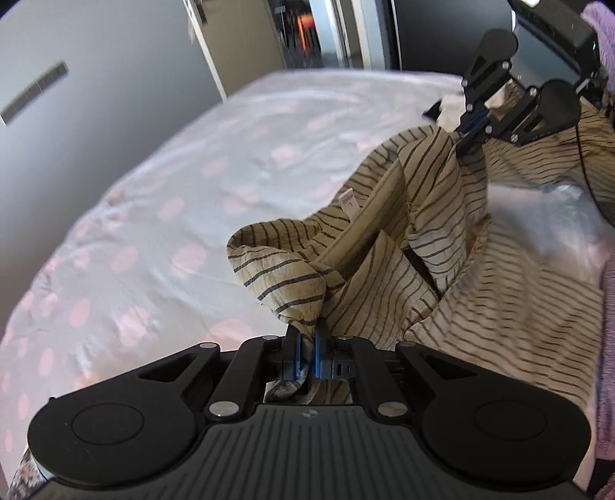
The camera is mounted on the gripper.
If I'm looking through this camera, how far away is the spot at x=225, y=258? Answer in metres. Digits only.
0.437

From the camera's point of view, which is nearer: the doorway @ x=307, y=34 or the bed sheet @ x=173, y=215?
bed sheet

What's the distance from my viewpoint to the spot at x=194, y=144? Answer in metres. Digits only.
0.746

